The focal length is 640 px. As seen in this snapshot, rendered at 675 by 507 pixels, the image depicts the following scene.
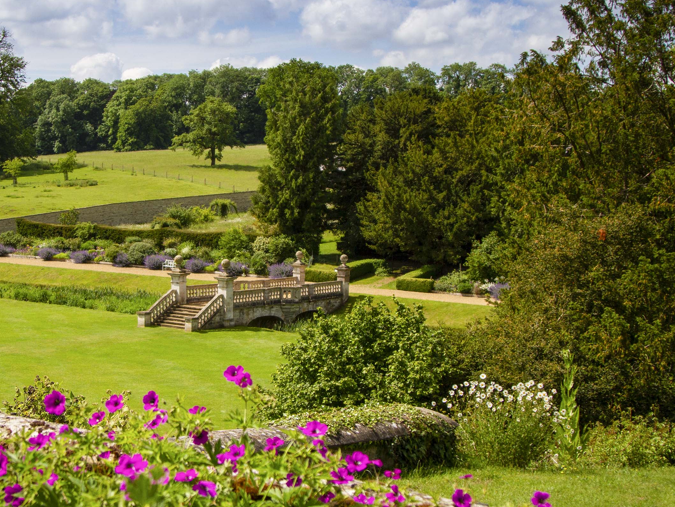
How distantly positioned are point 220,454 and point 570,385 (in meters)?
8.98

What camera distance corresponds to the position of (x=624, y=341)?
14380 millimetres

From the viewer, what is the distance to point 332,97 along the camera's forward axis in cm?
4391

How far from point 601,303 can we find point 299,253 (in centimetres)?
1971

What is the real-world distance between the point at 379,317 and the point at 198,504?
11.8 metres

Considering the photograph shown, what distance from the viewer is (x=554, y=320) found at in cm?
1520

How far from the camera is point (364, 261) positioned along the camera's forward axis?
41801mm

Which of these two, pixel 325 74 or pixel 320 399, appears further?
pixel 325 74

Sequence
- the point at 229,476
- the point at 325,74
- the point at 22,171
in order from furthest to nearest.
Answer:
the point at 22,171 → the point at 325,74 → the point at 229,476

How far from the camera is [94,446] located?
3.93 m

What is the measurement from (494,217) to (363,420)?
29133mm

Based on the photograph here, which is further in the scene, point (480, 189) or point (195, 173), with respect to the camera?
point (195, 173)

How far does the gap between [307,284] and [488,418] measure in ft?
73.6

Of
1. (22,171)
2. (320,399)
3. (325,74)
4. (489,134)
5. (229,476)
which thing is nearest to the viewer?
(229,476)

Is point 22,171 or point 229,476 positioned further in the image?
point 22,171

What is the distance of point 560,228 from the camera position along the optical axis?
53.6 ft

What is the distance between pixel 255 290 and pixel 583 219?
16.9 meters

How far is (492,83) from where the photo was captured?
79.9m

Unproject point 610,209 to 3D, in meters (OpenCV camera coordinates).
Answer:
(7.31, -1.18, 17.59)

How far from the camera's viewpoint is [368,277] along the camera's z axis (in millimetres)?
39919

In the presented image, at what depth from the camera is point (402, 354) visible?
1369cm

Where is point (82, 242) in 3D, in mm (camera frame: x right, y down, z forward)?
(-17568, -787, 43282)

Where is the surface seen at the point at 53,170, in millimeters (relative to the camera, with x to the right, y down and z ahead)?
(-33729, -9893, 74648)
